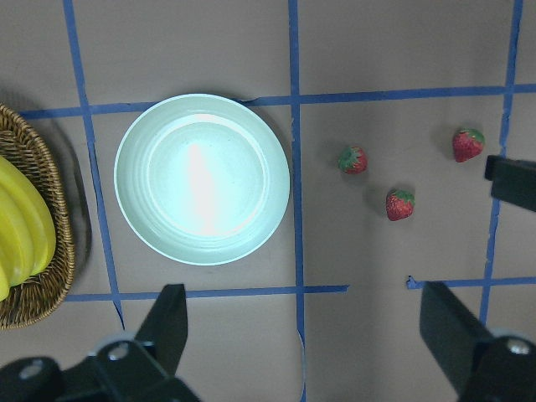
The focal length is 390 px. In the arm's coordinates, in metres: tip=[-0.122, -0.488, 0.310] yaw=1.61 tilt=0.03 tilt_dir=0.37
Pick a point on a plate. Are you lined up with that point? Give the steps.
Plate: pixel (202, 179)
Spot straight below the gripper: (287, 173)
Error right in the picture: about -0.099 m
Error up in the picture: about -0.008 m
Picture right, in the arm's axes = (cos(yaw), sin(yaw)) = (cos(1.61), sin(1.61)) = (-0.039, 0.999)
Picture up, in the arm's axes = (-sin(yaw), cos(yaw)) = (-0.999, -0.039)
Move = error right * picture right + error up * picture up = -0.099 * (-0.039, 0.999) + (-0.008) * (-0.999, -0.039) = (0.012, -0.099) m
New position = tip + move = (-0.122, -0.488) + (0.012, -0.099) = (-0.110, -0.587) m
Distance to move = sqrt(0.012^2 + (-0.099)^2) = 0.100 m
Lined up (within 0.02 m)? 0.100 >= 0.02, so no
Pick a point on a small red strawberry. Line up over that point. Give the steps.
Small red strawberry: pixel (467, 142)
Spot straight below the gripper: (287, 173)
Error right in the picture: about 0.197 m
Error up in the picture: about 0.029 m
Picture right, in the arm's axes = (cos(yaw), sin(yaw)) = (cos(1.61), sin(1.61)) = (-0.039, 0.999)
Picture up, in the arm's axes = (-sin(yaw), cos(yaw)) = (-0.999, -0.039)
Move = error right * picture right + error up * picture up = 0.197 * (-0.039, 0.999) + 0.029 * (-0.999, -0.039) = (-0.037, 0.196) m
New position = tip + move = (-0.122, -0.488) + (-0.037, 0.196) = (-0.159, -0.292) m
Distance to move = sqrt((-0.037)^2 + 0.196^2) = 0.199 m
Lined up before the move (within 0.02 m)? 0.199 >= 0.02, so no
